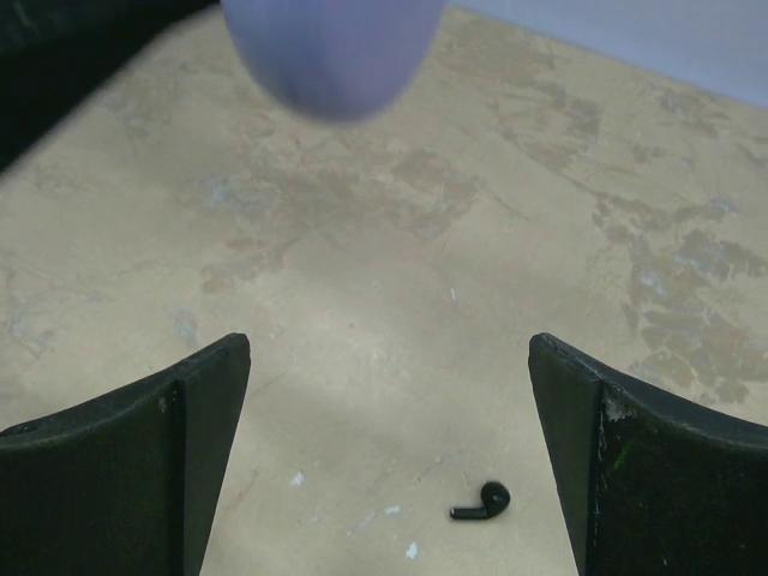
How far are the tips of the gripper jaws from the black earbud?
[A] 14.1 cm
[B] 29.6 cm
[A] 14.1 cm
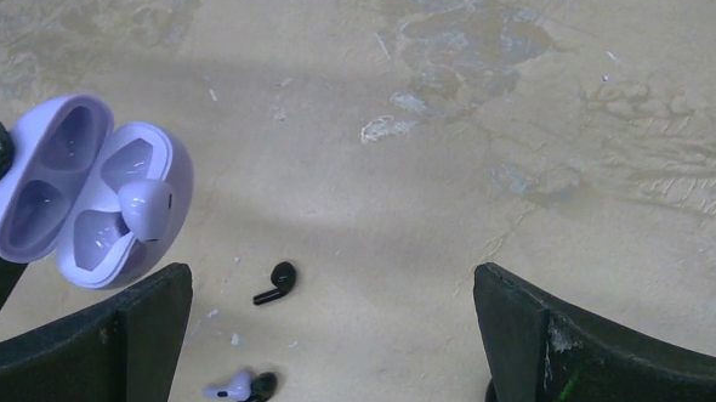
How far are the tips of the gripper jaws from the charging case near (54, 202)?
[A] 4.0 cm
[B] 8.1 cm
[B] 8.1 cm
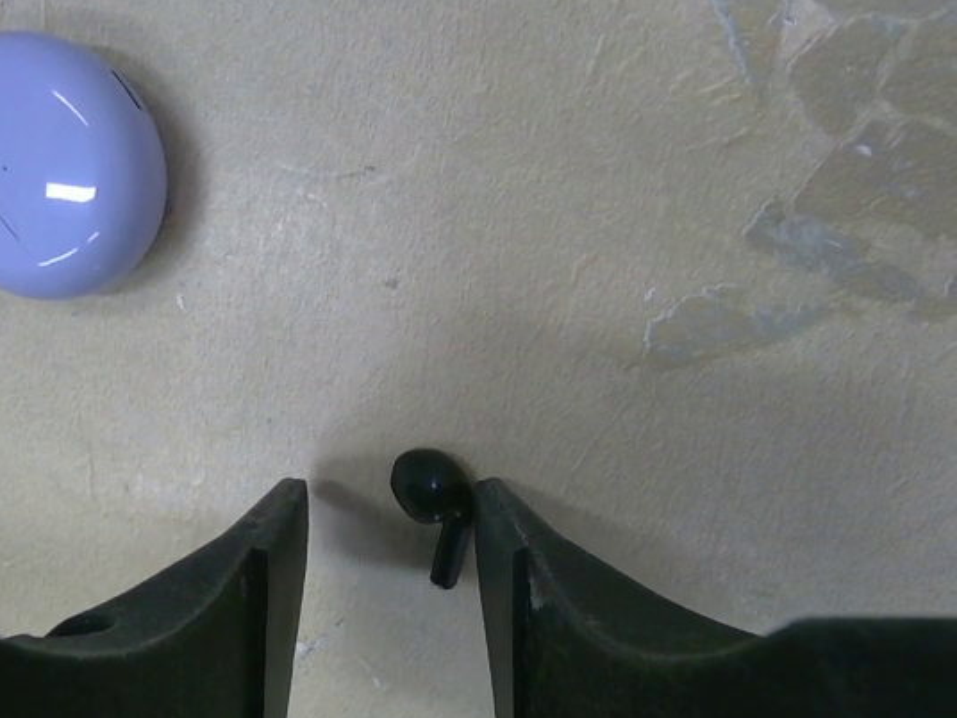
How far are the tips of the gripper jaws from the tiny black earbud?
0.9 cm
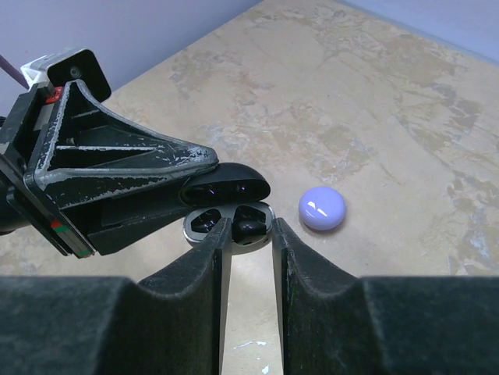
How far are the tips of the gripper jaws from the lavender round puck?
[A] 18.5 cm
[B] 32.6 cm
[A] 18.5 cm
